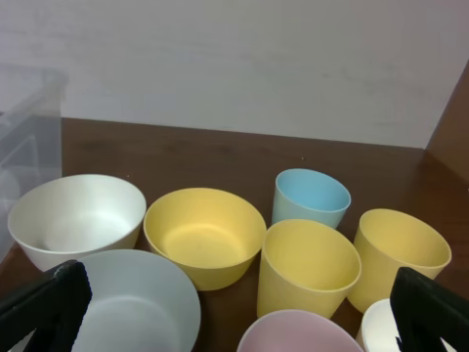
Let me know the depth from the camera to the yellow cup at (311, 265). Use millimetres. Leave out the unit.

282

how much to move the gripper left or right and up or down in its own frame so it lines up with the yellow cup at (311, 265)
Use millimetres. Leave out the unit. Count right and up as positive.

(66, -120)

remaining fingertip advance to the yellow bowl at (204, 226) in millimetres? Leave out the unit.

237

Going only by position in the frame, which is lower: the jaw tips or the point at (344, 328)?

the point at (344, 328)

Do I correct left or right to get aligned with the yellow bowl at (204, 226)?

left

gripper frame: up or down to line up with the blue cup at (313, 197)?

down

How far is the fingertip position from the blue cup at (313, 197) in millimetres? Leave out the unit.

273

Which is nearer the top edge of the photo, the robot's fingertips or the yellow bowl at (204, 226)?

the yellow bowl at (204, 226)

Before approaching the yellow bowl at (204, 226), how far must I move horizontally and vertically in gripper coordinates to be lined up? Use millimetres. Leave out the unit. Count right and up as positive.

(-37, -135)

